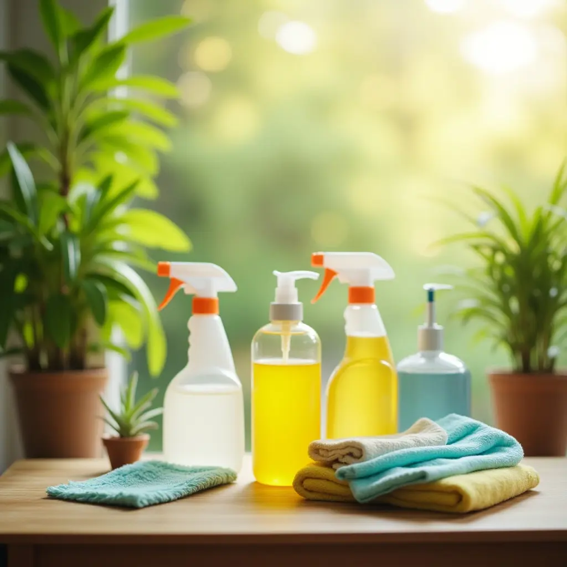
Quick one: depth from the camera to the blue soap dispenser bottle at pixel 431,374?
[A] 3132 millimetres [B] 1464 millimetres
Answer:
[B] 1464 millimetres
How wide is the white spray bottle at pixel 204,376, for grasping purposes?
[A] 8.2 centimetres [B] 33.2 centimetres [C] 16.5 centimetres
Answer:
[A] 8.2 centimetres
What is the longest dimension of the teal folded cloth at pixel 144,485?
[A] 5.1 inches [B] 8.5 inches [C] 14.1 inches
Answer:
[B] 8.5 inches
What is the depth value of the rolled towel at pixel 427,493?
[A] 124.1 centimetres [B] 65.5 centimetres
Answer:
[A] 124.1 centimetres
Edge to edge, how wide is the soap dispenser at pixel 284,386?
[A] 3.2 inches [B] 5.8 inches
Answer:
[A] 3.2 inches
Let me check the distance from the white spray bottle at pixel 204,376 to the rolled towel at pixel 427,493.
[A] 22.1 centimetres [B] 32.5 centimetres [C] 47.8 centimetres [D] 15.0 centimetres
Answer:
[B] 32.5 centimetres
